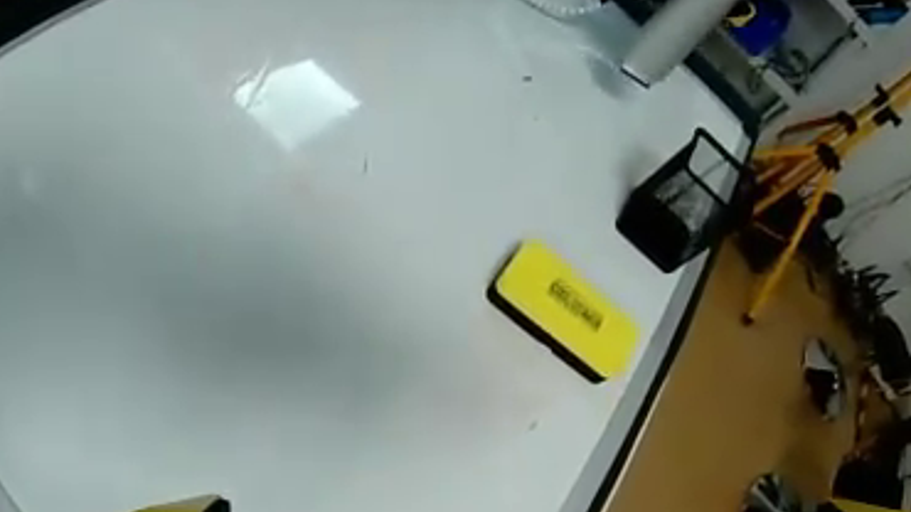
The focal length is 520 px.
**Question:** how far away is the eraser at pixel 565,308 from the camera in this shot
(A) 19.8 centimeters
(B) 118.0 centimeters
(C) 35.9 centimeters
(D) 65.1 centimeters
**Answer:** C

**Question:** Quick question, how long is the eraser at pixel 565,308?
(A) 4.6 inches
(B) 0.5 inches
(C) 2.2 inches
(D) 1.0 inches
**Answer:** A

